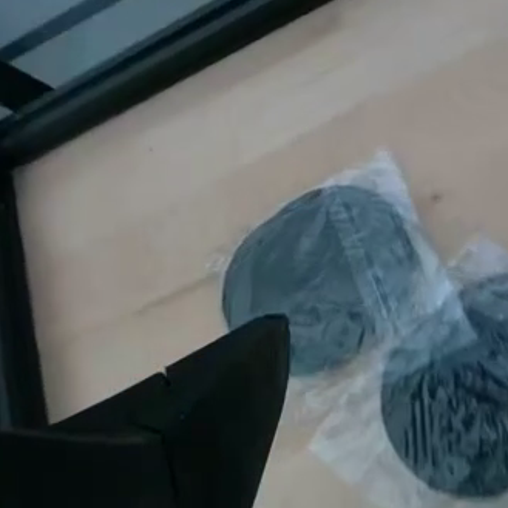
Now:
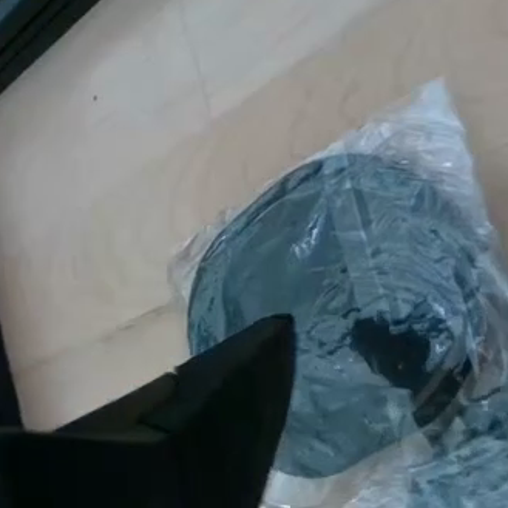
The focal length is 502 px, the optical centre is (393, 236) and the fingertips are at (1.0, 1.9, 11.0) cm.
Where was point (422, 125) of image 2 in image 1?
[377, 170]
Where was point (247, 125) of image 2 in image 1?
[269, 169]
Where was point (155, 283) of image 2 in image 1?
[188, 270]
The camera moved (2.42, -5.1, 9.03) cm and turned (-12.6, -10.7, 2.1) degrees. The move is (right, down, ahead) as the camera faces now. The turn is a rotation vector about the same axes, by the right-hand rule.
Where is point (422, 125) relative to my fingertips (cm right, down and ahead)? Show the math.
In image 1: (377, 170)
Lens distortion: small
Without the rotation = (377, 170) rotated by (12.6, 10.7, -2.1) degrees = (469, 50)
Disparity in y = 50 - 125 = -75 px
Pixels from centre = 50 - 236 = -186 px
Depth = (focal length * move down - pixels from centre * move ahead) / disparity = (502 * (-5.1) - (-186) * 9.03) / (-75) = (-2560.2 - (-1679.58)) / (-75) = -880.62 / (-75) = 11.7 cm
Right of the camera = (x - centre x) * depth / focal length = (422 - 393) * 11.7 / 502 = 0.7 cm
Down from the camera = (y - centre y) * depth / focal length = (125 - 236) * 11.7 / 502 = -2.6 cm
Offset = (right, down, depth) - fingertips = (0.7, -2.6, 11.7) - (1.0, 1.9, 11.0) = (-0.3, -4.5, 0.7) cm
Between the fingers? no
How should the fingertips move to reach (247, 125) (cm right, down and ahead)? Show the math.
In image 1: (269, 169)
Lens distortion: small
Without the rotation = (269, 169) rotated by (12.6, 10.7, -2.1) degrees = (357, 58)
Disparity in x = 357 - 247 = 110 px
Pixels from centre = 357 - 393 = -36 px
Depth = (focal length * move right - pixels from centre * move ahead) / disparity = (502 * 2.42 - (-36) * 9.03) / 110 = (1214.84 - (-325.08)) / 110 = 1539.92 / 110 = 14.0 cm
Right of the camera = (x - centre x) * depth / focal length = (247 - 393) * 14.0 / 502 = -4.1 cm
Down from the camera = (y - centre y) * depth / focal length = (125 - 236) * 14.0 / 502 = -3.1 cm
Offset = (right, down, depth) - fingertips = (-4.1, -3.1, 14.0) - (1.0, 1.9, 11.0) = (-5.1, -5.0, 3.0) cm
Between the fingers? no
